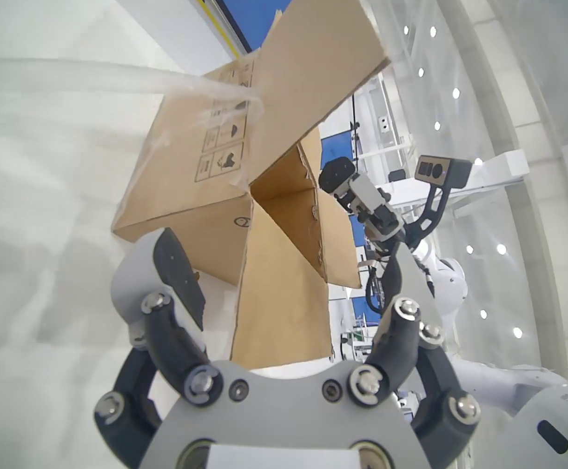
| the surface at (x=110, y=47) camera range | 25.0 centimeters |
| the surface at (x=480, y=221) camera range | 524.0 centimeters |
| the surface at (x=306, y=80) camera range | 16.6 centimeters |
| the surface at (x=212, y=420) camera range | 5.3 centimeters |
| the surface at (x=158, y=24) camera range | 119.2 centimeters |
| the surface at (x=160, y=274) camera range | 8.4 centimeters |
